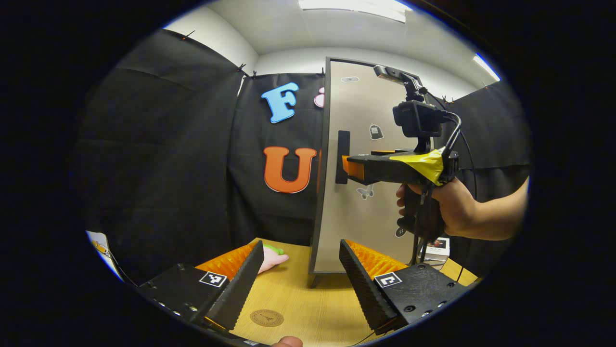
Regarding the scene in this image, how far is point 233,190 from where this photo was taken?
2.794 ft

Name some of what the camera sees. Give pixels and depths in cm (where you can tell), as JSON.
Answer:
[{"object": "round brown coaster", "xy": [266, 318]}, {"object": "dark vertical handle", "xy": [344, 142], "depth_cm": 34.9}, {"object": "cabinet", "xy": [346, 219], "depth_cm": 37.4}, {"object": "small box", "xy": [435, 248]}, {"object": "wooden table", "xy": [308, 308]}]

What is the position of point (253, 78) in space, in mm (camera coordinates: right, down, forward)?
(-409, -834, 895)

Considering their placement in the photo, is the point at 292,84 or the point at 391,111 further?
the point at 292,84

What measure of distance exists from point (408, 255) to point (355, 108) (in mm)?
563

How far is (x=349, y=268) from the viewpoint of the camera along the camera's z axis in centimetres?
10.8

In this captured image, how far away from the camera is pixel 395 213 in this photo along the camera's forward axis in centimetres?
37.0

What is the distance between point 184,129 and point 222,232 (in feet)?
2.325

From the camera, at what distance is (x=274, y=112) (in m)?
0.877

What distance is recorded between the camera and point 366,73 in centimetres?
37.5

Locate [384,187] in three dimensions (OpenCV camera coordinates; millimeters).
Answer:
(206, 37, 371)

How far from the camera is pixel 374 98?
37.5cm

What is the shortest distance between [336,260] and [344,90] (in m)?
0.569

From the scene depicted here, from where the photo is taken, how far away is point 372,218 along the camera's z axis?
37.1 centimetres

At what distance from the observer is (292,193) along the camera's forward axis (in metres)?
0.828

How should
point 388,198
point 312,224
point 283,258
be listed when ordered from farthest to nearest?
point 312,224 → point 283,258 → point 388,198

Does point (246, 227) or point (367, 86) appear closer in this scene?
point (367, 86)

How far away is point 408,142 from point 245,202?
87.9cm
